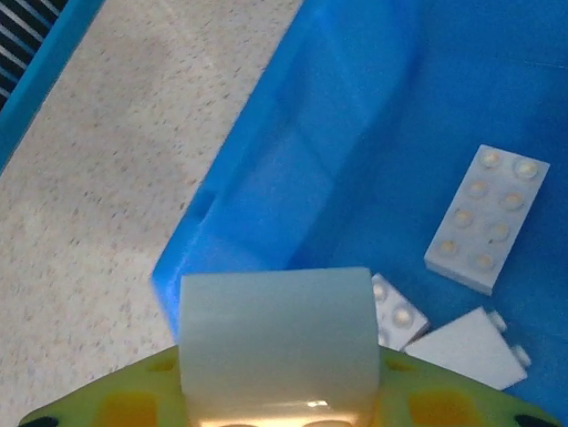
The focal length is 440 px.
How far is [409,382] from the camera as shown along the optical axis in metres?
0.07

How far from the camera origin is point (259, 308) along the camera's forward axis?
2.74 inches

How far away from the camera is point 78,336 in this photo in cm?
29.5

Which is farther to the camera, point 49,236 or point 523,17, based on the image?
point 49,236

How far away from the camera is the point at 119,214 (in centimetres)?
32.2

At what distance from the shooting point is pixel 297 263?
213mm

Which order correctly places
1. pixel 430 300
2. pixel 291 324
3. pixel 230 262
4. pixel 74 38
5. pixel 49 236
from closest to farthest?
1. pixel 291 324
2. pixel 230 262
3. pixel 430 300
4. pixel 49 236
5. pixel 74 38

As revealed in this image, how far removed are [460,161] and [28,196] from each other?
1.142ft

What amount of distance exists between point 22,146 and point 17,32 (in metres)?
0.15

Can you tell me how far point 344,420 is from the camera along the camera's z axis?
0.06m

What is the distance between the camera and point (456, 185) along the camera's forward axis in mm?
229

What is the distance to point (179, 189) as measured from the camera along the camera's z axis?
0.31 m

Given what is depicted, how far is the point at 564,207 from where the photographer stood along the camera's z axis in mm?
206

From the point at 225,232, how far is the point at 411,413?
0.340 feet

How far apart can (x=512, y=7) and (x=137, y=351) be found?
0.28 metres

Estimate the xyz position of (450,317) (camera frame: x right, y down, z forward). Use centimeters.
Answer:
(7.9, 5.0, 20.8)

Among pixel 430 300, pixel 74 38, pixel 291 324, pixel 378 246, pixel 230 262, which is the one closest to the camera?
pixel 291 324

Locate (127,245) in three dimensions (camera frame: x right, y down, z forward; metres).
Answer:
(-0.111, 0.023, 0.307)

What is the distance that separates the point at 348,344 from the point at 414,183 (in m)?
0.18

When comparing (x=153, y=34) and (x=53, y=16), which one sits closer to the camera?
(x=153, y=34)

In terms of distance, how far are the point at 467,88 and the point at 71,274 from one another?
296 mm

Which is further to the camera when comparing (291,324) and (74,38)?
(74,38)

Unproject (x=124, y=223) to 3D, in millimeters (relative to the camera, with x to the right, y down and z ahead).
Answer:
(-117, 7, 317)
